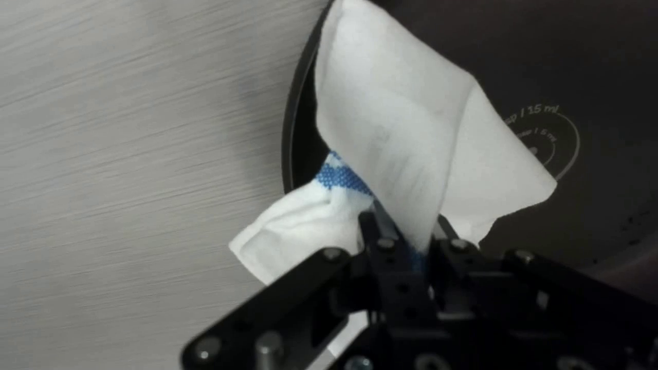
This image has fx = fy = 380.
The camera sees the spot at pixel 71,298 at a depth of 379 millimeters.
Comparing how far the spot at pixel 530,118 and the spot at pixel 62,187 are from the camera, the nearer is the spot at pixel 530,118.
The depth of the spot at pixel 620,100 is 228 millimeters.
Judging by eye, the spot at pixel 219,315 is 363 millimeters from the camera.
Along the camera's viewing axis, the spot at pixel 375,51 is 145 millimeters out.
The distance of the spot at pixel 620,100 from the spot at pixel 62,187 is about 409 millimeters.
The spot at pixel 599,81 sits 226 millimeters from the camera.
